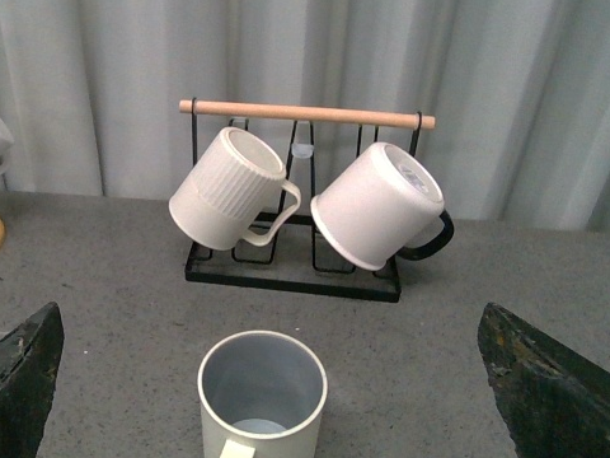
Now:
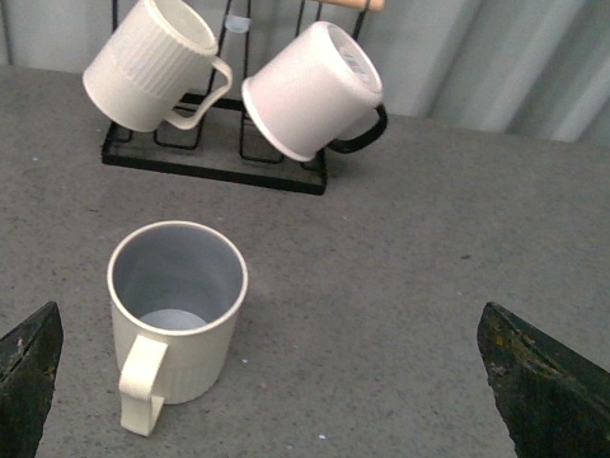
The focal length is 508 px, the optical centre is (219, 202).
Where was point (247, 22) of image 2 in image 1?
[310, 148]
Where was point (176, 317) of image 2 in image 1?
[261, 425]
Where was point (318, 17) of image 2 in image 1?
[376, 138]
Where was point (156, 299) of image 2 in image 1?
[243, 408]
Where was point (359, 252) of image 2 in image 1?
[440, 359]
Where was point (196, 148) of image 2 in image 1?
[271, 262]
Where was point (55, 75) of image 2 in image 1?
[142, 203]
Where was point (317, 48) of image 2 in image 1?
[376, 166]
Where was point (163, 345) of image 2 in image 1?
[251, 449]
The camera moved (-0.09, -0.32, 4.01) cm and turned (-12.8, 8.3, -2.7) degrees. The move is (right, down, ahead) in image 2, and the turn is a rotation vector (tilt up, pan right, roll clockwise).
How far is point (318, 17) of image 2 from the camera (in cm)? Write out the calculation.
In image 1: (376, 138)
Lens distortion: small
Without the rotation = (376, 138) rotated by (12.8, -8.3, 2.7) degrees = (310, 28)
Parallax in y = 28 - 17 = 11 px
Pixels from centre = 28 - 202 = -174 px
Depth = (focal length × move down - pixels from centre × move ahead) / parallax = (508 × (-0.32) - (-174) × 4.01) / 11 = (-162.56 - (-697.74)) / 11 = 535.18 / 11 = 48.7 cm
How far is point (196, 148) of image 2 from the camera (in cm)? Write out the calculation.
In image 1: (271, 262)
Lens distortion: small
Without the rotation = (271, 262) rotated by (12.8, -8.3, 2.7) degrees = (197, 148)
Parallax in x = 197 - 196 = 1 px, too small to triangulate
Depth ≈ 52.9 cm
